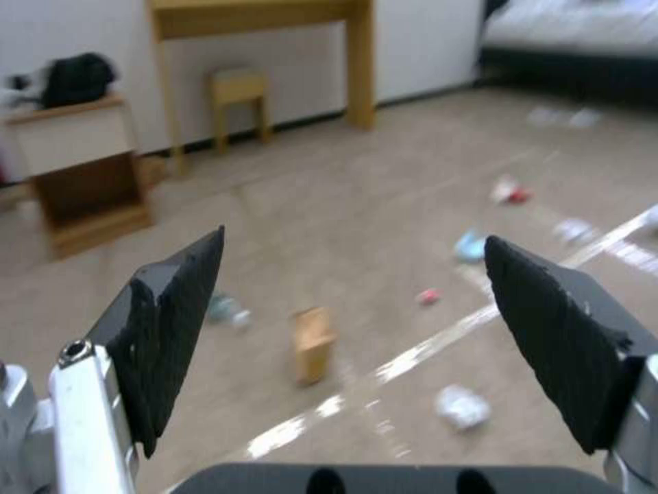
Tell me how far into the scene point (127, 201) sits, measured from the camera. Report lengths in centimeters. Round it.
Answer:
161 cm
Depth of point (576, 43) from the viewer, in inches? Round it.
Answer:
100 in
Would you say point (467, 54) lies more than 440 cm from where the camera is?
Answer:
no
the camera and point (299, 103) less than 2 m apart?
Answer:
no
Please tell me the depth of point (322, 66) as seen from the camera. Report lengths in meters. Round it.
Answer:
2.63 m
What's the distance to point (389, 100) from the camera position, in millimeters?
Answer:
2978 mm
